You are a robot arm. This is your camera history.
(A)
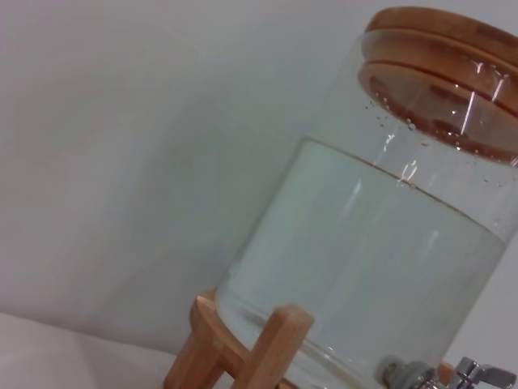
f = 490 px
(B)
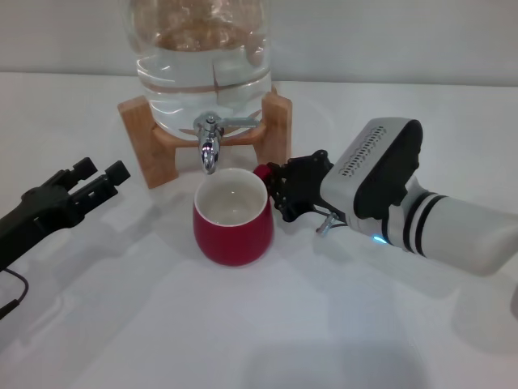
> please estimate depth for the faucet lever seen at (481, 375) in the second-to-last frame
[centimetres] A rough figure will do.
27 centimetres.
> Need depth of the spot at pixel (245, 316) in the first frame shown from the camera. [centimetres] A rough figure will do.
30 centimetres.
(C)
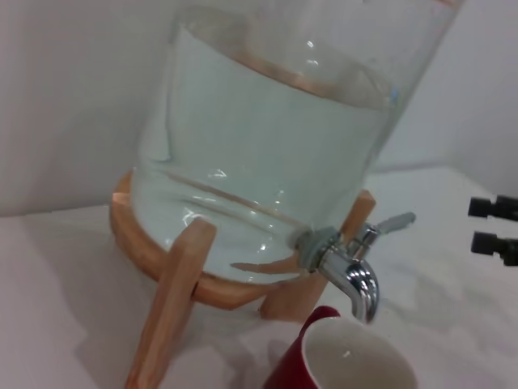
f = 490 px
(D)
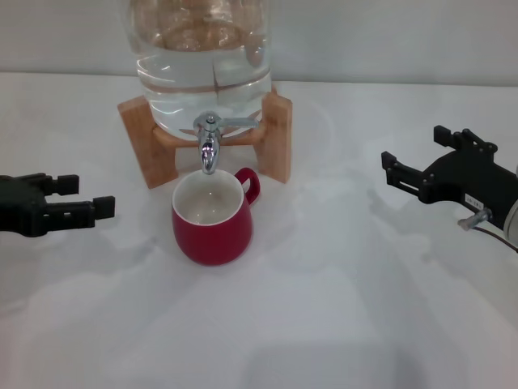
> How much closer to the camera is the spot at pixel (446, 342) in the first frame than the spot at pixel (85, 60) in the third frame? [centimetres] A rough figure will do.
11 centimetres.
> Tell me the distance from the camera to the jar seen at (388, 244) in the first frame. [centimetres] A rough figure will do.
27 centimetres.
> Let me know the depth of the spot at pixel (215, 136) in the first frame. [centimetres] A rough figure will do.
44 centimetres.
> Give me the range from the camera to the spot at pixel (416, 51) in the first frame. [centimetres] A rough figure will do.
28 centimetres.
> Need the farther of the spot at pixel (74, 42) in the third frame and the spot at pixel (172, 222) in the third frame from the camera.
The spot at pixel (74, 42) in the third frame.
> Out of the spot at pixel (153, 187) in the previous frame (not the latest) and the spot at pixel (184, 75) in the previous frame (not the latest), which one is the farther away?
The spot at pixel (153, 187) in the previous frame (not the latest).
